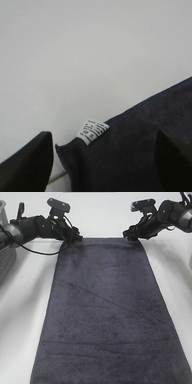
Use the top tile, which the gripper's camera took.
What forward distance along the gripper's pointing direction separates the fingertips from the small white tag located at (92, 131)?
Estimated 0.085 meters.

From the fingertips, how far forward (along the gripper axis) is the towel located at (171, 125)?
Around 0.082 meters forward.

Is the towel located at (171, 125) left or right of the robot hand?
I'm going with right.

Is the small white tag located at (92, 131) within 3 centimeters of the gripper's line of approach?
No.

